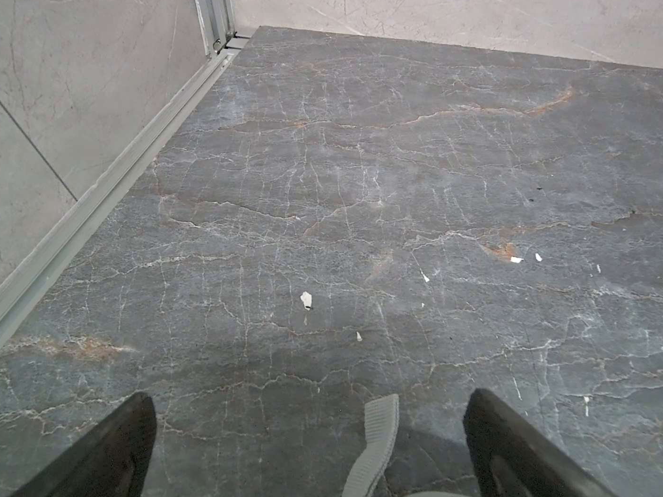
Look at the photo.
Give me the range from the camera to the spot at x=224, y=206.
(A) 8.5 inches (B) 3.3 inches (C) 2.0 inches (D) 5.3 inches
(A) 8.5 inches

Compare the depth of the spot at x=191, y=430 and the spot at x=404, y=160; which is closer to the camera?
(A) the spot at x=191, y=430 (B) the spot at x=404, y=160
(A) the spot at x=191, y=430

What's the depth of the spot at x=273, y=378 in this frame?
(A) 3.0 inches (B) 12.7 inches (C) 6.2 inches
(C) 6.2 inches

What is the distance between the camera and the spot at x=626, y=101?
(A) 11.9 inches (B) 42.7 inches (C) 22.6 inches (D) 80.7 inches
(A) 11.9 inches

